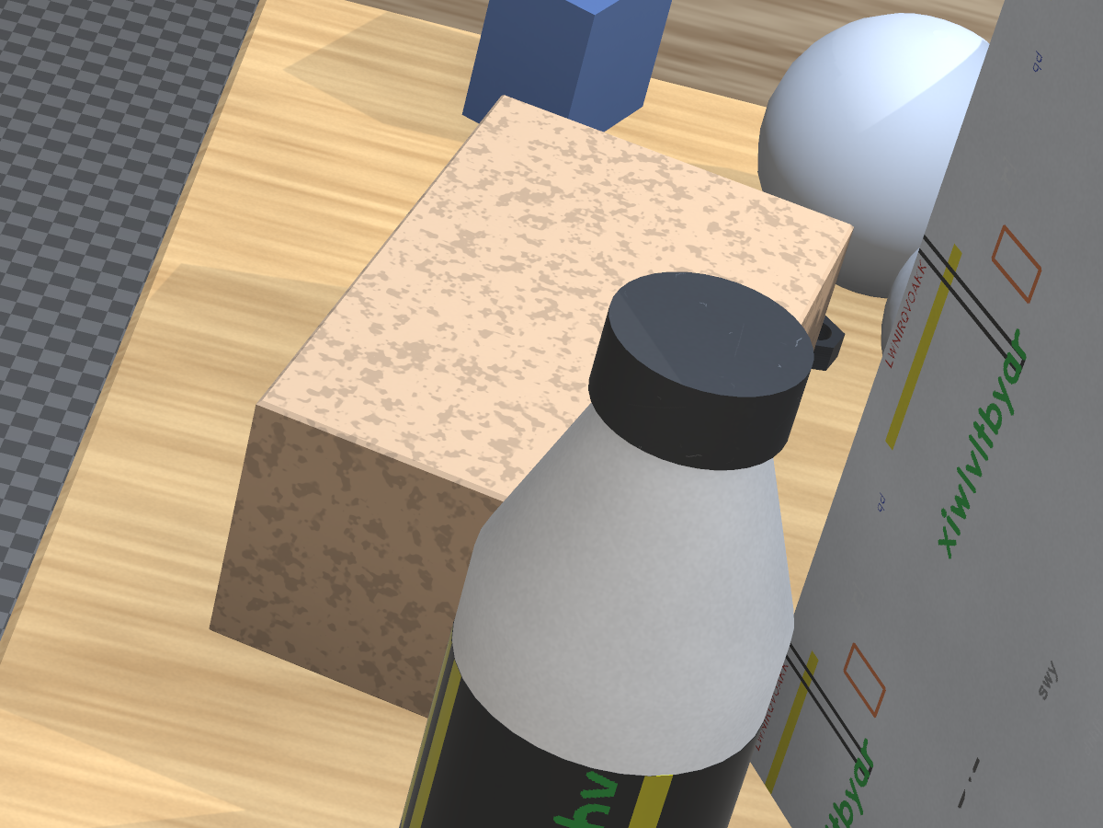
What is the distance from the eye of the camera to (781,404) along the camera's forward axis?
0.455 meters

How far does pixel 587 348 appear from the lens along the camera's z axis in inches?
24.82

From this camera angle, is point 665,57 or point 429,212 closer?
point 429,212

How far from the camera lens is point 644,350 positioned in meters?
0.454

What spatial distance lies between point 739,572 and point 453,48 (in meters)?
0.381

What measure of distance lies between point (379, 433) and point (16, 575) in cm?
135.0

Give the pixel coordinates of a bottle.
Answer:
(630, 584)

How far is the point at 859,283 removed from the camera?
2.476 feet

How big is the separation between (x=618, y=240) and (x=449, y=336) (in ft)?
0.186

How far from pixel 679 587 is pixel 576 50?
33.1cm

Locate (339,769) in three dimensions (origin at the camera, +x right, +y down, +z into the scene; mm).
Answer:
(-39, 66, 602)

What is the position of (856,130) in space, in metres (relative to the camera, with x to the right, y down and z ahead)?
(0.069, -0.064, 0.734)

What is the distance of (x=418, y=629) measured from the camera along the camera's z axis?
607 mm

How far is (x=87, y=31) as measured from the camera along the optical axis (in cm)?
242.5

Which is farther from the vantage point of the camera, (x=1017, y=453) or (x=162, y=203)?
(x=162, y=203)

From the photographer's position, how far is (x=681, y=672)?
468 millimetres

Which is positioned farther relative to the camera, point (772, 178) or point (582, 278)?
point (772, 178)

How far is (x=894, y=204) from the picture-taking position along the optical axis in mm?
734
